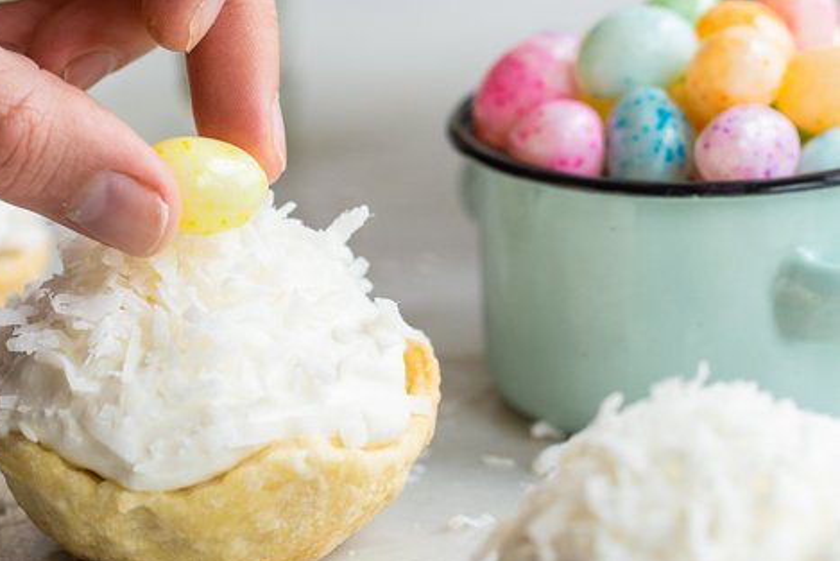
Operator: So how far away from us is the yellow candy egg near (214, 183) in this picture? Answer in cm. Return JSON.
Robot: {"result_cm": 53.7}
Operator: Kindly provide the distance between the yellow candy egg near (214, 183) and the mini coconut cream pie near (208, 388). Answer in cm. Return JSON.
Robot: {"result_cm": 3.2}
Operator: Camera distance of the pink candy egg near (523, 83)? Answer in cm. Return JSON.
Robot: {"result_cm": 58.9}
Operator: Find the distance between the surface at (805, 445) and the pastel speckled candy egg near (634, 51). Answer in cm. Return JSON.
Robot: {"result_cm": 10.6}
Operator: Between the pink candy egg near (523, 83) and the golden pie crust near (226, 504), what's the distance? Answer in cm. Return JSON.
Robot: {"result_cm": 10.1}
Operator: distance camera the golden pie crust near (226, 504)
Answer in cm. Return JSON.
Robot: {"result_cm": 52.7}
